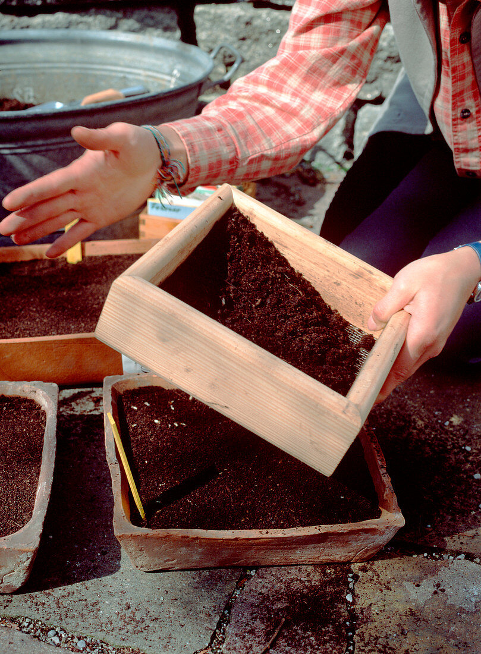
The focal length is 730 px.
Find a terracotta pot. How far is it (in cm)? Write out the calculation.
Location: (245, 540)
Edges: (114, 498), (389, 540)
Apparent span = √((389 - 114)² + (540 - 498)²) = 278 px
Real span ≈ 32.0 cm
Distance = focal length · real span / apparent span = 730 · 32.0 / 278 = 84.0 cm
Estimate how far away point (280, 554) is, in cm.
85.4
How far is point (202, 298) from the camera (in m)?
0.833
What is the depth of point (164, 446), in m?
0.924
